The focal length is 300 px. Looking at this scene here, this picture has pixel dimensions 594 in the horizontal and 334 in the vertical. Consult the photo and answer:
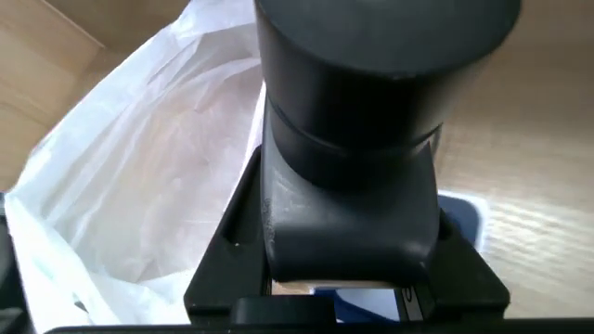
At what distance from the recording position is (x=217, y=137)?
37.7 centimetres

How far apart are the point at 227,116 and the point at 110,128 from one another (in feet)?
0.423

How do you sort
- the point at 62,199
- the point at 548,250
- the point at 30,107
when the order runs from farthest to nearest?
the point at 30,107 > the point at 62,199 > the point at 548,250

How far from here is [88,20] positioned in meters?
0.570

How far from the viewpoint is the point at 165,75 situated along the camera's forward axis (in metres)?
0.336

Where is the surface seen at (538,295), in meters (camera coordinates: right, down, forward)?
(0.162, 0.088, 0.200)

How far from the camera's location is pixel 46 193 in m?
0.278

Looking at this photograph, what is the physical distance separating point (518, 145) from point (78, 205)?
0.400 m

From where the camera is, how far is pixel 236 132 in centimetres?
37.6

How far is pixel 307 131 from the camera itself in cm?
5.5

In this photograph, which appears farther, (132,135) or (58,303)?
(132,135)

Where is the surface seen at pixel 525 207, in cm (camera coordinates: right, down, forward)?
(16.9, 3.2, 22.1)

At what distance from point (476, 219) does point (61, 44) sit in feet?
2.308

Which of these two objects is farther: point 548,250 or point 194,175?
point 194,175

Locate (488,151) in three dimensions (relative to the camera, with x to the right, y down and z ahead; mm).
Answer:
(156, -9, 244)

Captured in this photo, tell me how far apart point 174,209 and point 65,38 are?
44.6 centimetres

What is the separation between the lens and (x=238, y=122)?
37.8 cm

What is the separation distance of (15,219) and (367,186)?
0.314 metres

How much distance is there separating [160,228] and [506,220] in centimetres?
33.8

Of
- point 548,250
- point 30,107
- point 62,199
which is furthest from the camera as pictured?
point 30,107

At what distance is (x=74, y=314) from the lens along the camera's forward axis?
8.79 inches

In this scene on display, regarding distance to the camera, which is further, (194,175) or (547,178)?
(194,175)

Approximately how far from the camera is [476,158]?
247mm
